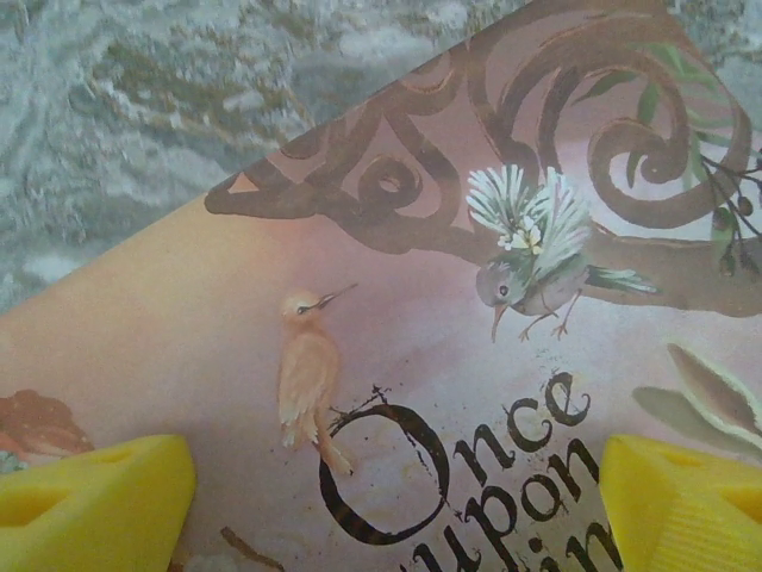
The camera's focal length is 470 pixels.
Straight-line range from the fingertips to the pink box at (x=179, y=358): 49 mm.
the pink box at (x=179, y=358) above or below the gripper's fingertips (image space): Above.
